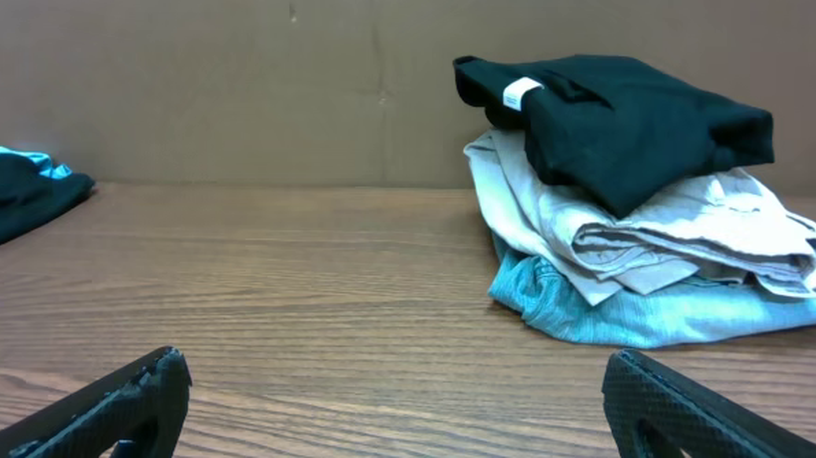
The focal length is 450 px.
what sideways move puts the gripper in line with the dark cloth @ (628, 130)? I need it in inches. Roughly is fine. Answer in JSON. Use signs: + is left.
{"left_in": -7}
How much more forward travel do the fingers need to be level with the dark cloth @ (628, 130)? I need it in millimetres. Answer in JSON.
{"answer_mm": 265}
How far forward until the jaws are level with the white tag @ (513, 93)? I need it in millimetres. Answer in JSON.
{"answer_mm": 313}
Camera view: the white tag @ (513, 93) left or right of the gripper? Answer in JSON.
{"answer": "right"}
